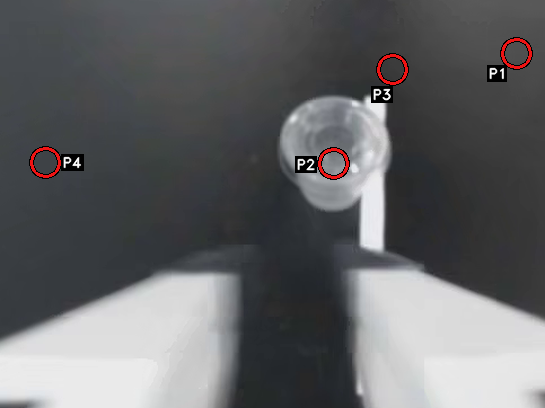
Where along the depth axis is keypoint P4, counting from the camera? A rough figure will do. The depth is 0.33 metres.
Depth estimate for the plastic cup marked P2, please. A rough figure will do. That's 0.28 metres.
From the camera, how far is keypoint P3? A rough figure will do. 0.35 metres, roughly.
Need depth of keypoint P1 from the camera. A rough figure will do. The depth is 0.35 metres.
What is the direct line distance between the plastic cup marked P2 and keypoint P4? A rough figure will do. Roughly 0.14 metres in a straight line.
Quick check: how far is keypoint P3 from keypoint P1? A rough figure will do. My estimate is 0.06 metres.
